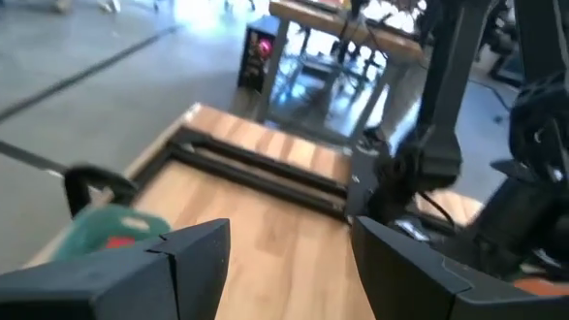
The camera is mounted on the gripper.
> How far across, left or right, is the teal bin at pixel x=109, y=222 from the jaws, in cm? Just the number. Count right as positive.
-19.0
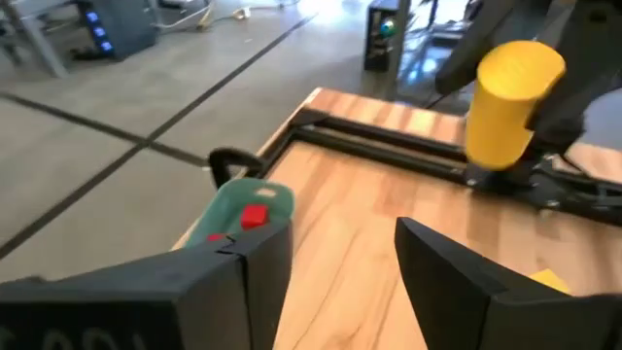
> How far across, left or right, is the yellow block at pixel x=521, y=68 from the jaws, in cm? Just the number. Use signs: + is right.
6.7
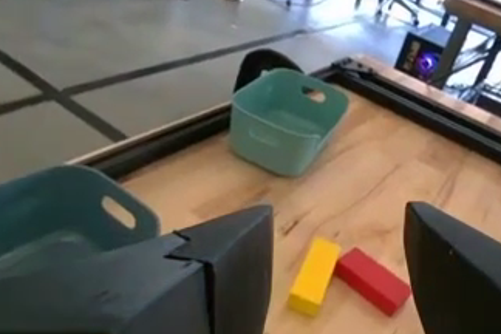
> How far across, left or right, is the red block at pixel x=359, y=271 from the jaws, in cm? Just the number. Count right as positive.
4.6
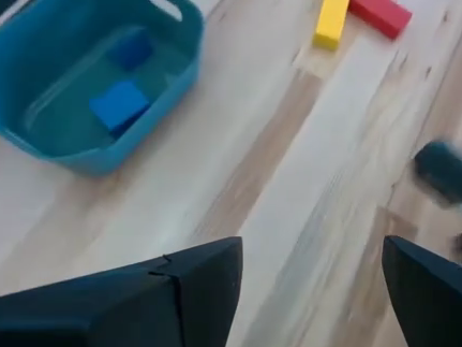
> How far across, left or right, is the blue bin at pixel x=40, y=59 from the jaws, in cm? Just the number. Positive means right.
-19.3
